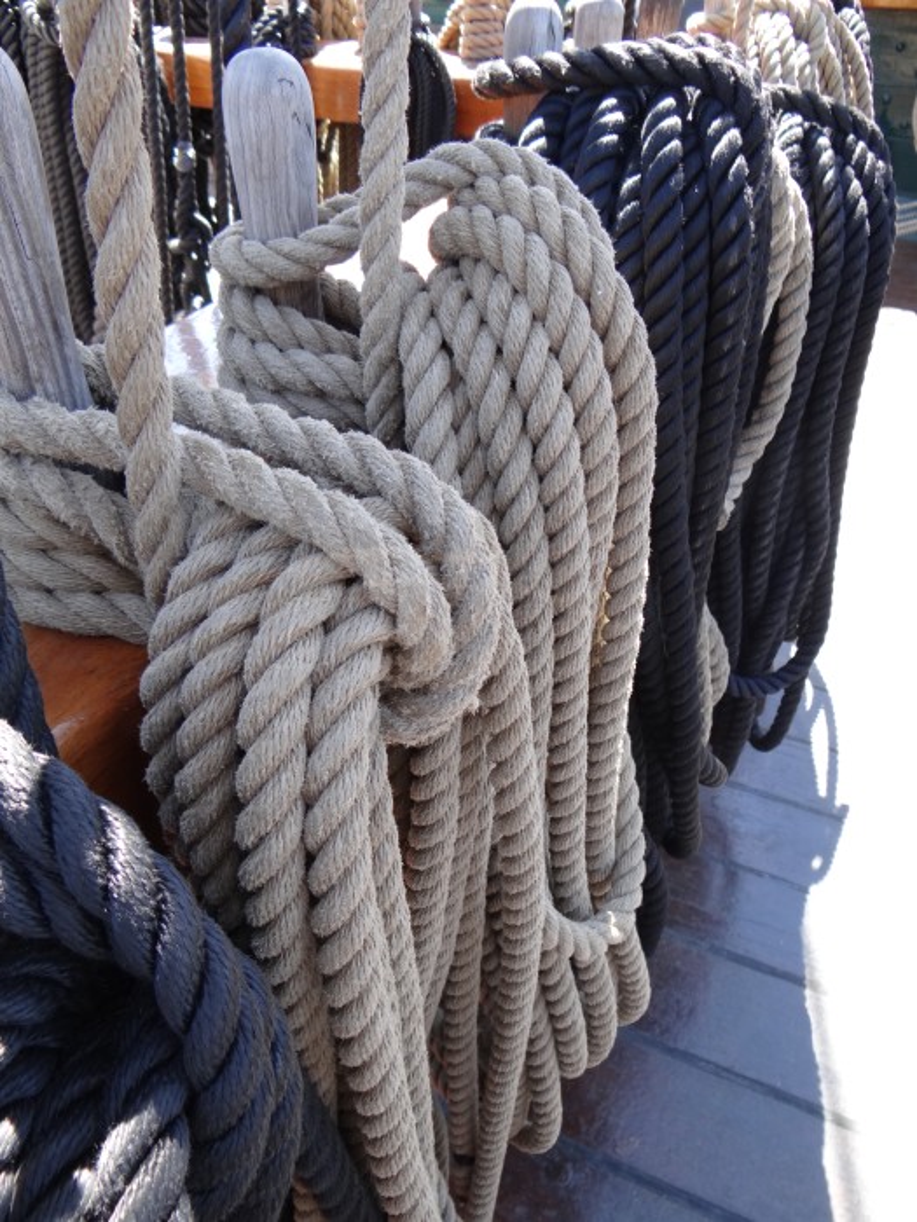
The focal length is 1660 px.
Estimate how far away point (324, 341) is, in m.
0.98
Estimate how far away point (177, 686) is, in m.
0.82
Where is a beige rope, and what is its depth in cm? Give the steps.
Location: (556, 535)
Edge pixels: (460, 151), (556, 1128)
Size in pixels = sqrt((556 - 460)^2 + (1128 - 151)^2) = 982 px
Actual size: about 57.6 cm
Distance = focal length * actual size / size in pixels = 1660 * 57.6 / 982 = 97.4 cm
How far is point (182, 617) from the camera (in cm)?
82.1
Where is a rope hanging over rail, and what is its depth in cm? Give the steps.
Location: (811, 423)
Edge pixels: (732, 763), (858, 114)
Size in pixels = sqrt((858 - 732)^2 + (763 - 114)^2) = 661 px
Actual size: about 59.6 cm
Distance = focal length * actual size / size in pixels = 1660 * 59.6 / 661 = 149.7 cm
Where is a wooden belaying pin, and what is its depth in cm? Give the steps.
Location: (273, 156)
Edge pixels: (259, 48), (304, 313)
Size in pixels = sqrt((304 - 259)^2 + (313 - 48)^2) = 269 px
Actual size: about 15.0 cm
Distance = focal length * actual size / size in pixels = 1660 * 15.0 / 269 = 92.6 cm
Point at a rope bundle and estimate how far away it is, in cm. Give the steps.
Location: (699, 337)
Edge pixels: (657, 924), (664, 44)
Size in pixels = sqrt((664 - 657)^2 + (924 - 44)^2) = 880 px
Actual size: about 60.0 cm
Distance = focal length * actual size / size in pixels = 1660 * 60.0 / 880 = 113.2 cm
